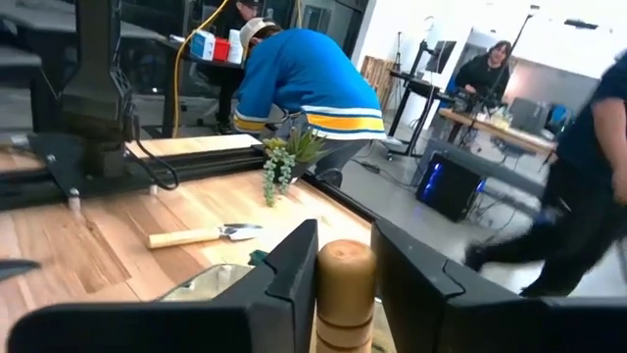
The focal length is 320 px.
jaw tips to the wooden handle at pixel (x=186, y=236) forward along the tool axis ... 0.279 metres
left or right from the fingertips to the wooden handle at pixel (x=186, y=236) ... Left
